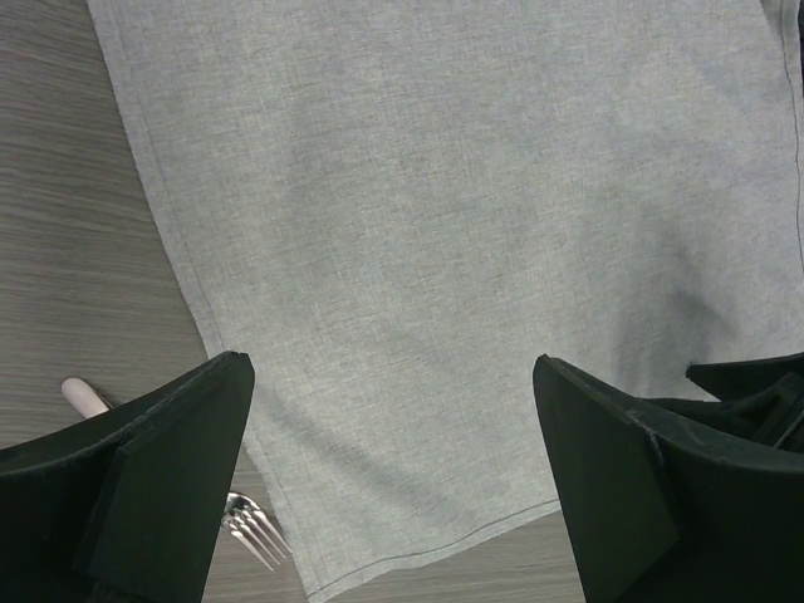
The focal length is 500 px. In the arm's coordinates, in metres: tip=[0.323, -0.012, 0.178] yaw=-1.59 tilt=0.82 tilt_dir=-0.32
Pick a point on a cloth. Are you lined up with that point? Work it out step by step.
Cloth: at (411, 197)
Where the gripper would land if it went straight down: (314, 306)
Gap right in the picture: about 0.063 m
Gap up in the picture: about 0.068 m
Picture right, in the arm's axes = (cos(yaw), sin(yaw)) = (cos(-1.59), sin(-1.59)) = (-0.019, -1.000)
Picture up, in the arm's axes = (-sin(yaw), cos(yaw)) = (1.000, -0.019)
Move = gap right * picture right + gap up * picture up = 0.063 * (-0.019, -1.000) + 0.068 * (1.000, -0.019) = (0.067, -0.064) m
Target = tip + move = (0.323, -0.012) + (0.067, -0.064) = (0.390, -0.076) m
Distance to move = sqrt(0.067^2 + (-0.064)^2) = 0.093 m
Lined up (within 0.02 m)? 0.093 >= 0.02, so no
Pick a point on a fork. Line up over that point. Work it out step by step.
Fork: at (244, 520)
Where the gripper would land if it went straight down: (314, 306)
Gap right in the picture: about -0.045 m
Gap up in the picture: about -0.136 m
Picture right, in the arm's axes = (cos(yaw), sin(yaw)) = (cos(-1.59), sin(-1.59)) = (-0.019, -1.000)
Picture up, in the arm's axes = (-sin(yaw), cos(yaw)) = (1.000, -0.019)
Move = gap right * picture right + gap up * picture up = -0.045 * (-0.019, -1.000) + (-0.136) * (1.000, -0.019) = (-0.135, 0.048) m
Target = tip + move = (0.323, -0.012) + (-0.135, 0.048) = (0.188, 0.036) m
Distance to move = sqrt((-0.135)^2 + 0.048^2) = 0.143 m
Lined up already (within 0.02 m)? 0.143 >= 0.02, so no
